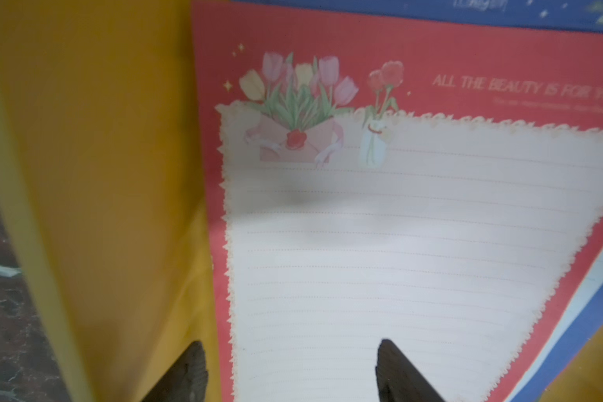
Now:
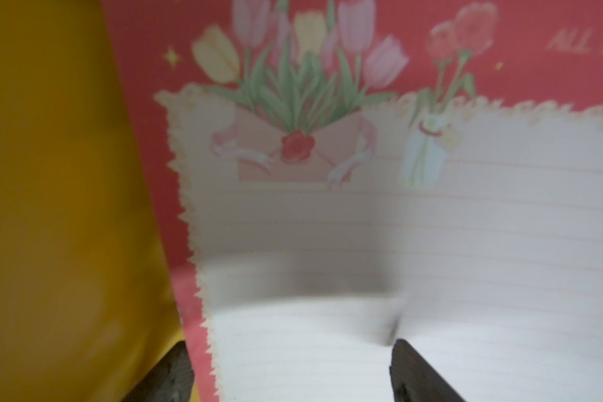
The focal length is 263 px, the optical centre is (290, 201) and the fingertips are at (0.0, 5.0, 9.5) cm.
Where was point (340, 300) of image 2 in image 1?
[327, 253]
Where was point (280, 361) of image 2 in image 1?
[280, 310]
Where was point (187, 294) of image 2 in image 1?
[218, 246]
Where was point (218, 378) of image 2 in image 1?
[233, 326]
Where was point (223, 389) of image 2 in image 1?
[236, 338]
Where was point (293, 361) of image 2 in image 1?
[290, 310]
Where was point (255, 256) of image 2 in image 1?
[267, 215]
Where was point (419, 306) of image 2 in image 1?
[380, 257]
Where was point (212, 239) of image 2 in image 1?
[239, 202]
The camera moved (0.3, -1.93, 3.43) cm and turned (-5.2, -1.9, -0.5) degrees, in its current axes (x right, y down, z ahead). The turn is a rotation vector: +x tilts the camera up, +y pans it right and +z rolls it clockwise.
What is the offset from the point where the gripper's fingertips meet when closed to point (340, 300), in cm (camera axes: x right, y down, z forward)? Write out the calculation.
Same point in image 1: (327, 253)
Lens distortion: small
With the camera's turn undone = (327, 253) rotated by (5.2, 1.9, 0.5) degrees = (335, 229)
Shift in y = 229 − 300 = -71 px
Pixels from centre = 229 − 201 = 28 px
Depth = (focal length × move down − pixels from centre × move ahead) ÷ shift = (263 × (-1.93) − 28 × 3.43) ÷ (-71) = (-507.59 − 96.04) ÷ (-71) = -603.63 ÷ (-71) = 8.5 cm
Right of the camera ≈ 1.6 cm
Down from the camera ≈ 3.0 cm
From the fingertips = (right, down, depth) − fingertips = (1.6, 3.0, 8.5) − (0.0, 5.0, 9.5) = (1.6, -2.0, -1.0) cm
Between the fingers? no
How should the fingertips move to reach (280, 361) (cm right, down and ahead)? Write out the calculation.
Same point in image 1: (280, 310)
Lens distortion: small
With the camera's turn undone = (280, 310) rotated by (5.2, 1.9, 0.5) degrees = (288, 283)
Shift in y = 283 − 361 = -78 px
Pixels from centre = 283 − 201 = 82 px
Depth = (focal length × move down − pixels from centre × move ahead) ÷ shift = (263 × (-1.93) − 82 × 3.43) ÷ (-78) = (-507.59 − 281.26) ÷ (-78) = -788.85 ÷ (-78) = 10.1 cm
Right of the camera ≈ -0.4 cm
Down from the camera ≈ 5.7 cm
From the fingertips = (right, down, depth) − fingertips = (-0.4, 5.7, 10.1) − (0.0, 5.0, 9.5) = (-0.4, 0.7, 0.6) cm
Between the fingers? yes
